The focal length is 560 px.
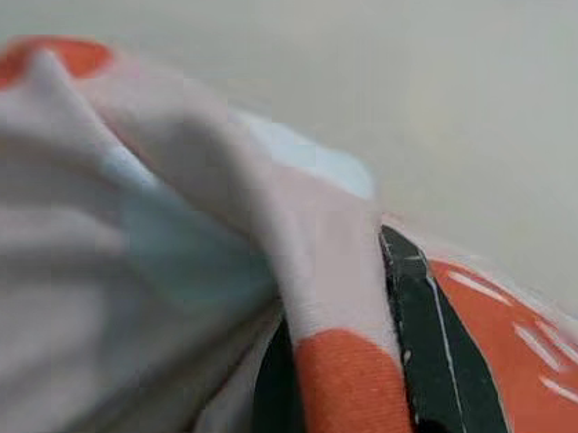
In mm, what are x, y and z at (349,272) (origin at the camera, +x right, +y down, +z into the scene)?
(8, 7, 76)

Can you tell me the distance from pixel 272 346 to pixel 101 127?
50 mm

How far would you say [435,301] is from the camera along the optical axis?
0.230 ft

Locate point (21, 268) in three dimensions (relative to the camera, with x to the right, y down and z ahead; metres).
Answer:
(-0.047, 0.009, 0.102)

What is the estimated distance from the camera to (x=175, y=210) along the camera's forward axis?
0.10m

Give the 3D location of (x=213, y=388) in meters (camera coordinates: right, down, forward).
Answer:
(-0.013, 0.029, 0.098)

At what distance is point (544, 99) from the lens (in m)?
0.79

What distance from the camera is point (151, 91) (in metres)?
0.10

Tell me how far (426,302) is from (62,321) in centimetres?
6.4

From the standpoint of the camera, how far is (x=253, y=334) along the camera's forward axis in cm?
9.6

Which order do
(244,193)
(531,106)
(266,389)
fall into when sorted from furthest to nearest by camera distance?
1. (531,106)
2. (244,193)
3. (266,389)

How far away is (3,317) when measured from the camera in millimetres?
99

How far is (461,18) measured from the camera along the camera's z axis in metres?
0.86

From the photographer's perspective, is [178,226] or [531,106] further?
[531,106]

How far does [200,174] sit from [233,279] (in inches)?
0.74

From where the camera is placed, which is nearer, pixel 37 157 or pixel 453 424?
pixel 453 424

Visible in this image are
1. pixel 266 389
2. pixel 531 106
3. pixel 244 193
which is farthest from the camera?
pixel 531 106

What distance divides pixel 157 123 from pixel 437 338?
0.182ft

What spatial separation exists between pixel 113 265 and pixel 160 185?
0.060 ft

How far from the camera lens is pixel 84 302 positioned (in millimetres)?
101

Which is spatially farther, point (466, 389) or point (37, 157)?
point (37, 157)

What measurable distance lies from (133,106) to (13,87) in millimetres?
22

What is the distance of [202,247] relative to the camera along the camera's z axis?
10.0 cm
